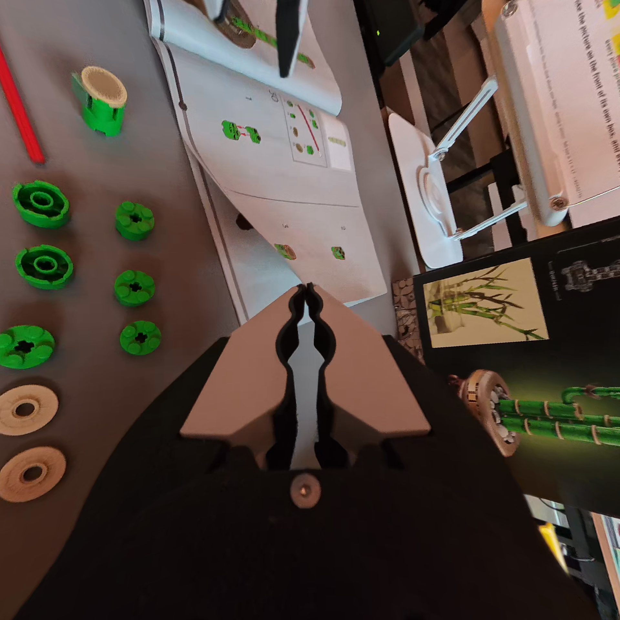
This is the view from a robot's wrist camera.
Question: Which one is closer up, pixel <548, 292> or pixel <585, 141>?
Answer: Pixel <548, 292>.

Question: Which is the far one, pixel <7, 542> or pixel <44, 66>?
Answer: Pixel <44, 66>.

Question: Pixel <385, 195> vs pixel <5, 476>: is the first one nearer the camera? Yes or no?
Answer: No.

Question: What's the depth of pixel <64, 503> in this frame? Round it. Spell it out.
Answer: Ten centimetres.

